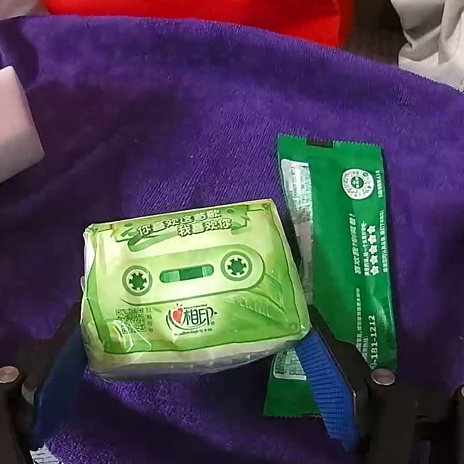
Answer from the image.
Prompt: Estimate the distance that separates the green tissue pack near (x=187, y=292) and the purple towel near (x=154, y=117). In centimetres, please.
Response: 11.2 cm.

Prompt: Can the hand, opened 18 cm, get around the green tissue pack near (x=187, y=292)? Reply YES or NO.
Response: YES.

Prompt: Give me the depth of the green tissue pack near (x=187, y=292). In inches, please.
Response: 4.0 in.

